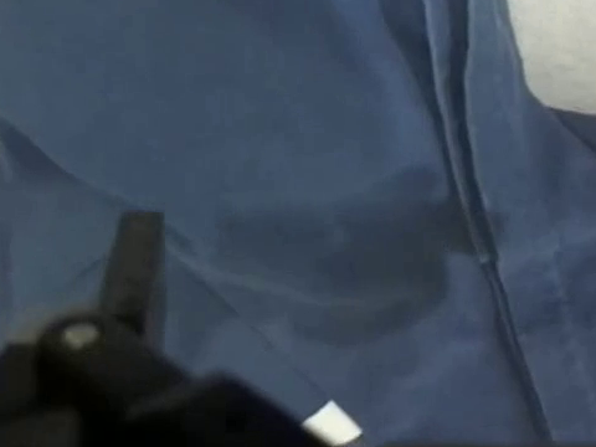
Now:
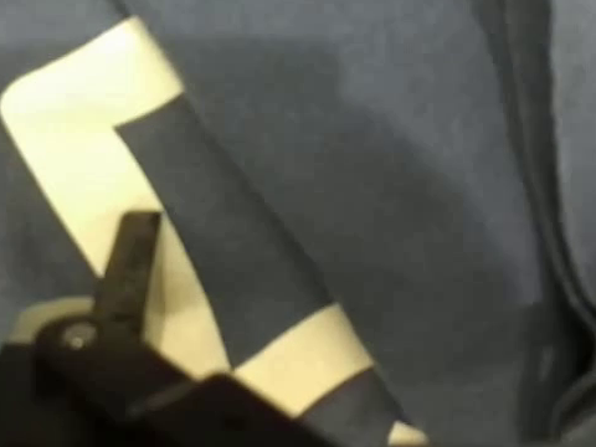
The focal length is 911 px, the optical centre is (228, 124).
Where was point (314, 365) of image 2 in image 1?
out of view
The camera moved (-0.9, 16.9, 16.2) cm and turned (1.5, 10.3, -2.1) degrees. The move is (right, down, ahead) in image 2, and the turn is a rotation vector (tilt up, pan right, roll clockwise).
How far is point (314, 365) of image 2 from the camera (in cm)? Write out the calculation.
Match in image 1: out of view, so can't triangulate
Estimated depth ~ 16.2 cm
